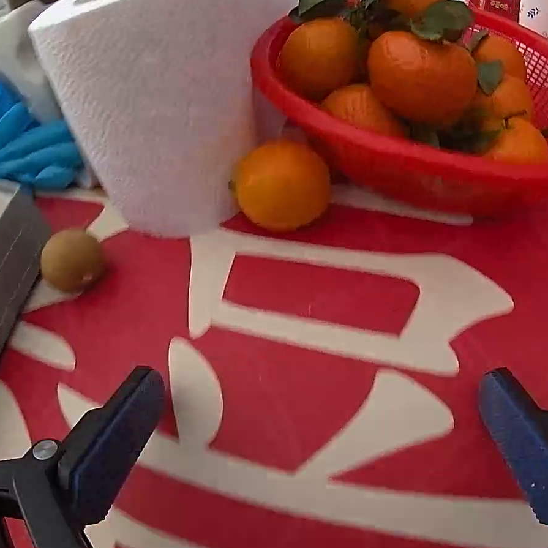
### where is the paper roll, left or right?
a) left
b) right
a) left

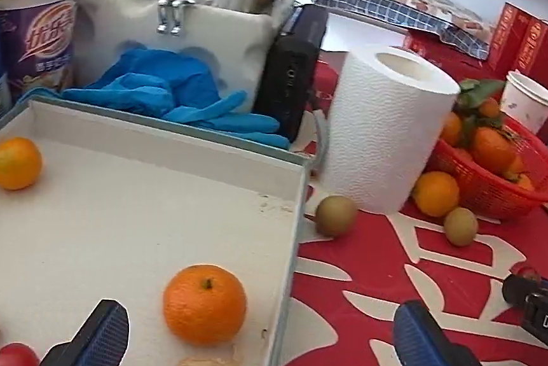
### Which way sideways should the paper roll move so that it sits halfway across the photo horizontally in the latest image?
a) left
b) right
a) left

